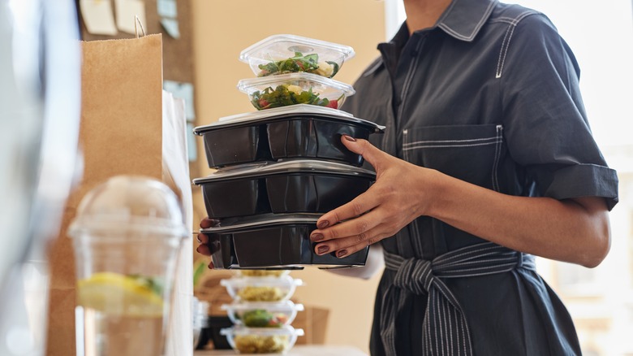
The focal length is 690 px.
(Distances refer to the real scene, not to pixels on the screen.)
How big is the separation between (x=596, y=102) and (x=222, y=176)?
2087 mm

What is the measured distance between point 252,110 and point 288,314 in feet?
3.84

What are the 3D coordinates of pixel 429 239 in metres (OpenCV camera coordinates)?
(0.20, 0.11, 1.20)

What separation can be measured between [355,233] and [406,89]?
1.58ft

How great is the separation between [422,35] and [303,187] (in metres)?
0.50

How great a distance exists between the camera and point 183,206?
1.06m

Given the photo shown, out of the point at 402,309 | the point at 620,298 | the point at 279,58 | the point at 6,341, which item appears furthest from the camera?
the point at 620,298

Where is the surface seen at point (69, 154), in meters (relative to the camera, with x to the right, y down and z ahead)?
(-0.18, -0.02, 0.52)

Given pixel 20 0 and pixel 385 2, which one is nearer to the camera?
pixel 20 0

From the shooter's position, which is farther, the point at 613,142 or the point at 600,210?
the point at 613,142

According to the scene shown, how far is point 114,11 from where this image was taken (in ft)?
9.27

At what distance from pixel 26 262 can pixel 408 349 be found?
917 mm

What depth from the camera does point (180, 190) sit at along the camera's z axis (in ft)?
3.45

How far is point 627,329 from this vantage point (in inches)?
103

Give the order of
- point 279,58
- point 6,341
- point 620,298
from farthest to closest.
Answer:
point 620,298 > point 279,58 > point 6,341

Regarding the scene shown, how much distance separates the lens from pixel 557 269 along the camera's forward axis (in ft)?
8.85

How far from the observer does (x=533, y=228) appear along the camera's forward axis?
107 cm

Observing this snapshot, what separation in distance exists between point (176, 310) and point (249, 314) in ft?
2.83

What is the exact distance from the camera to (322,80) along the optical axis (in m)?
1.01

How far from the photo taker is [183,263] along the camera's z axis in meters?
1.06

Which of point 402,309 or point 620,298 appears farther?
point 620,298

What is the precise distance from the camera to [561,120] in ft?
3.54

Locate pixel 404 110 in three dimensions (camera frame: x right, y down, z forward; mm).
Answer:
(163, -125, 1276)
